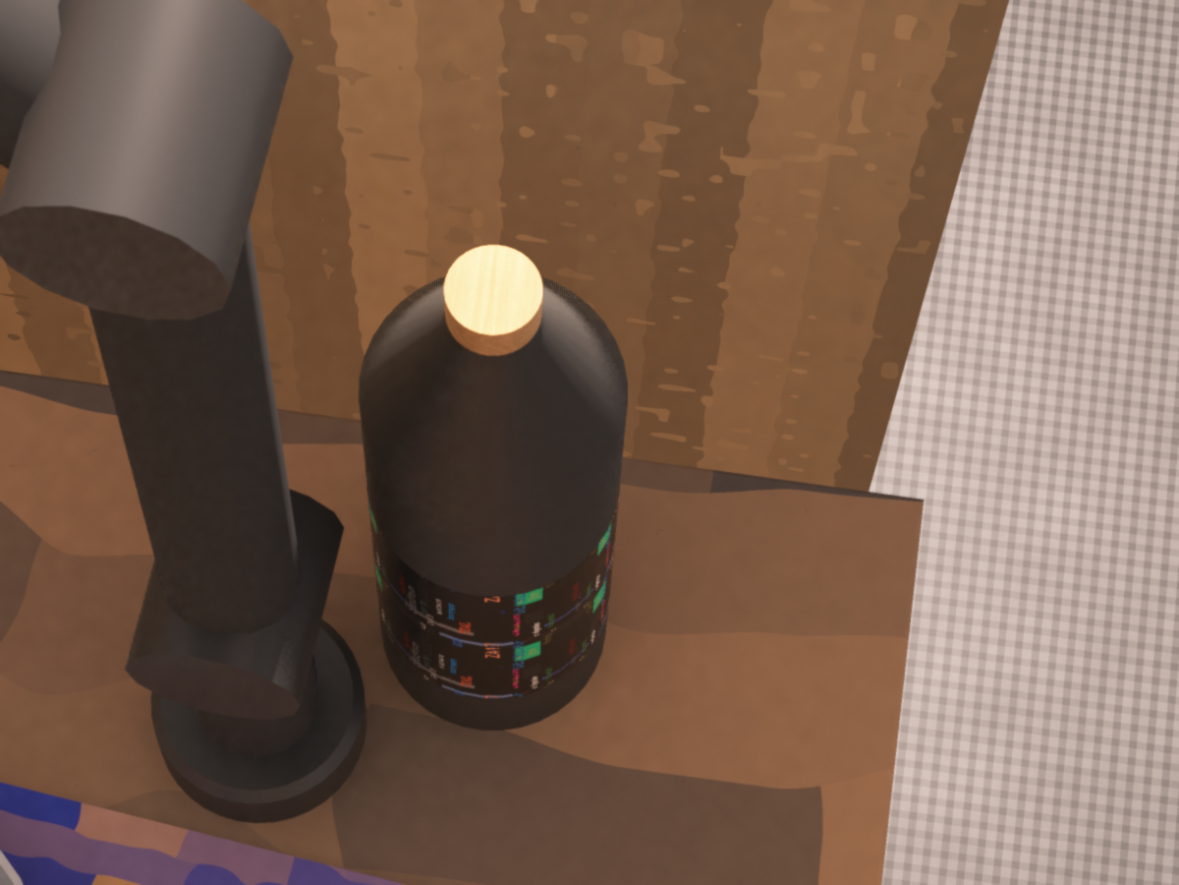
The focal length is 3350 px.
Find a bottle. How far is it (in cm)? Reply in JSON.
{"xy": [493, 489], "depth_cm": 106.7}
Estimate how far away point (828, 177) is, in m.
1.553
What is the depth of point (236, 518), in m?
1.022
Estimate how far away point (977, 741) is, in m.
2.270
